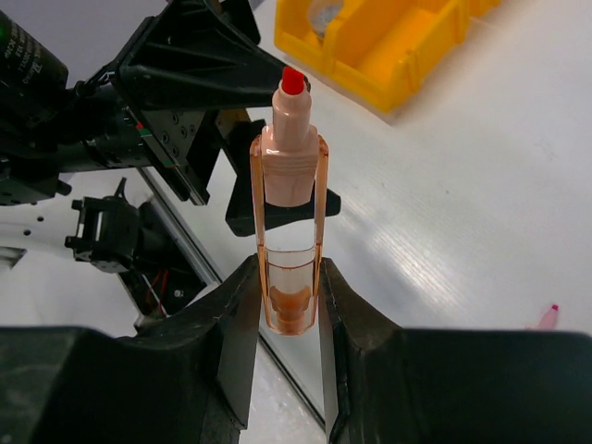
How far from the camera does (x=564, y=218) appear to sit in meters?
0.37

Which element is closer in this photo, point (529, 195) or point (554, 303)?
point (554, 303)

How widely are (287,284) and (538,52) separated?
0.48 meters

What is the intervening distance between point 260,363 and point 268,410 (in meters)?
0.05

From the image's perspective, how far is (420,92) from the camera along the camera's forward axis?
483 millimetres

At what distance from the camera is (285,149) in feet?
0.37

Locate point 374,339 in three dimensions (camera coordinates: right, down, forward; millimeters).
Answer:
(14, 23, 70)

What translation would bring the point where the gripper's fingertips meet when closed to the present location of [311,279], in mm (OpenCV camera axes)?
(9, 4, -8)

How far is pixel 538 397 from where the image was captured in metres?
0.03

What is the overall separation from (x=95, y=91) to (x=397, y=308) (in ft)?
1.14

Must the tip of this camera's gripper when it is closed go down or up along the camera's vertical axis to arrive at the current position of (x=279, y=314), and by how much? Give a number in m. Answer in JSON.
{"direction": "down", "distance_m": 0.019}

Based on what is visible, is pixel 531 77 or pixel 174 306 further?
pixel 174 306

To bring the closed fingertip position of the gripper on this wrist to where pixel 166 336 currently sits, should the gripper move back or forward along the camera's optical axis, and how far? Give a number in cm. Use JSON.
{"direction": "back", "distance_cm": 7.9}

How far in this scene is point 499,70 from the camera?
1.481ft

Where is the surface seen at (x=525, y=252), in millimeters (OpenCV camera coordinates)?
(232, 34, 377)

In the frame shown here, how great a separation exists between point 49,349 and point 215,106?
14.8 cm

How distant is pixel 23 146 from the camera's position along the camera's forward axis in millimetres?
225

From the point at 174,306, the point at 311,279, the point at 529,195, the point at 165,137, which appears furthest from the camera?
the point at 174,306

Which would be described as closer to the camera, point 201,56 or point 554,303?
point 201,56

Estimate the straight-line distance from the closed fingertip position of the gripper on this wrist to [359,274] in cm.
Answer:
30.0

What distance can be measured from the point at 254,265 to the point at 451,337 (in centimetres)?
10.4

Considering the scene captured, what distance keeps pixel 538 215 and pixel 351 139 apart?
0.24 meters

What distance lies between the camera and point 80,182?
68.6 cm

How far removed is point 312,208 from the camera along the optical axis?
0.13m

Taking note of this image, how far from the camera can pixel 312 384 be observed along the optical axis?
41.7 centimetres

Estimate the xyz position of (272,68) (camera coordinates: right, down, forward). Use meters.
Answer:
(-0.014, -0.069, 0.165)

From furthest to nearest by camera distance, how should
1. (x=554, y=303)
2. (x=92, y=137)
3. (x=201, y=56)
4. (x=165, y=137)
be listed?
(x=554, y=303) > (x=92, y=137) > (x=165, y=137) > (x=201, y=56)
